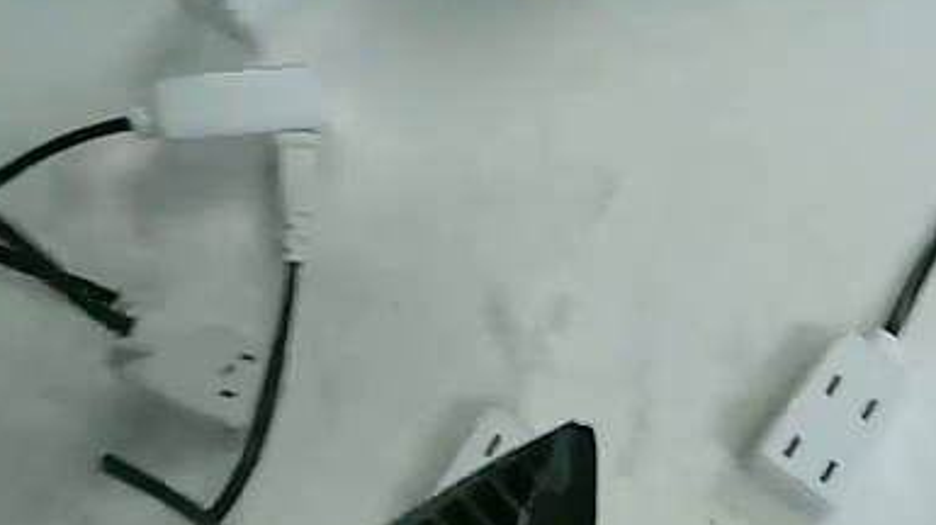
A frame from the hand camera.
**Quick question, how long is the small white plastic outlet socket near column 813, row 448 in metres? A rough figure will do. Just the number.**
0.05

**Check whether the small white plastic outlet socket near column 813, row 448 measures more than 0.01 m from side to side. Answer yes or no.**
yes

